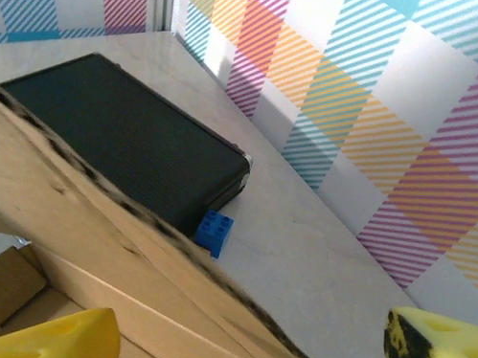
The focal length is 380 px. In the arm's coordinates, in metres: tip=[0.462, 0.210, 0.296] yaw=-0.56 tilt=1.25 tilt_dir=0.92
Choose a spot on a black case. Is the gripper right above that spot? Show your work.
Black case: at (125, 147)
Spot straight below the gripper: below the picture
Offset right in the picture ~ -0.086 m
Offset up in the picture ~ 0.292 m
Picture right, in the arm's axes = (cos(yaw), sin(yaw)) = (cos(-0.56), sin(-0.56)) = (0.847, -0.531)
Picture up, in the arm's axes = (-sin(yaw), cos(yaw)) = (0.531, 0.847)
Move = offset right * picture right + offset up * picture up = -0.086 * (0.847, -0.531) + 0.292 * (0.531, 0.847) = (0.082, 0.293) m
Target = tip + move = (0.462, 0.210) + (0.082, 0.293) = (0.544, 0.503) m
Length of the move = sqrt(0.082**2 + 0.293**2) = 0.304 m
Lined up (within 0.02 m)? 0.304 >= 0.02, so no
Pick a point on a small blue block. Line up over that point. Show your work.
Small blue block: at (213, 232)
Spot straight below the gripper: below the picture
Offset right in the picture ~ 0.025 m
Offset up in the picture ~ 0.213 m
Picture right, in the arm's axes = (cos(yaw), sin(yaw)) = (cos(-0.56), sin(-0.56)) = (0.847, -0.531)
Picture up, in the arm's axes = (-sin(yaw), cos(yaw)) = (0.531, 0.847)
Move = offset right * picture right + offset up * picture up = 0.025 * (0.847, -0.531) + 0.213 * (0.531, 0.847) = (0.134, 0.167) m
Target = tip + move = (0.462, 0.210) + (0.134, 0.167) = (0.596, 0.377) m
Length of the move = sqrt(0.134**2 + 0.167**2) = 0.214 m
Lined up to begin with (within 0.02 m)? 0.214 >= 0.02, so no
